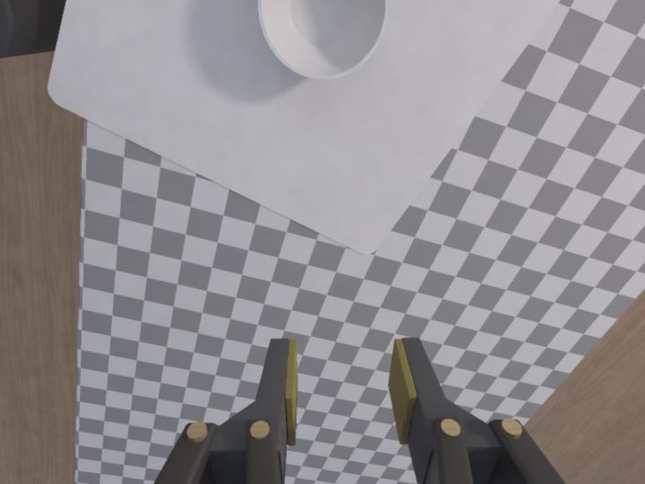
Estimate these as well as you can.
The z-distance from the camera to pixel [589, 289] is 54.4cm.
Looking through the camera, the bowl located at [323, 33] is about 37.4cm away.
The picture puts pixel [391, 260] at a depth of 51.0cm.
The estimated depth of pixel [153, 197] from the camera is 45.7cm.
Looking at pixel [112, 270] and pixel [460, 146], the one further back is pixel [112, 270].
From the viewpoint of this photo, pixel [17, 32] is 36.0cm away.
The scene depth at pixel [331, 397] is 63.8cm.
The vector from pixel [391, 260] to the bowl located at [323, 33] has a length of 27.5cm.
